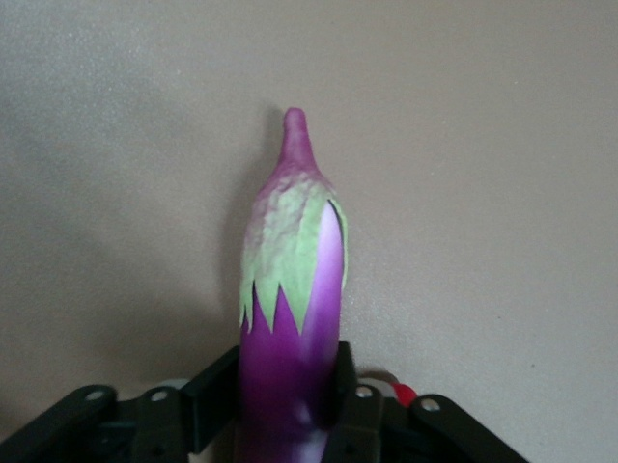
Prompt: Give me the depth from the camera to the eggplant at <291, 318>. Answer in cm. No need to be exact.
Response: The depth is 12cm.

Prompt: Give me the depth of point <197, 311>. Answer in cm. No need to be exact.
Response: The depth is 14cm.

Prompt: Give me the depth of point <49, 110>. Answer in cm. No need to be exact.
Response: The depth is 13cm.

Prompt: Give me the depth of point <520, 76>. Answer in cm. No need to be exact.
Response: The depth is 18cm.

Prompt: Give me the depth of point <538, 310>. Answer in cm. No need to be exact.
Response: The depth is 19cm.

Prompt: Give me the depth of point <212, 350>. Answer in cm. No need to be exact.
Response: The depth is 15cm.

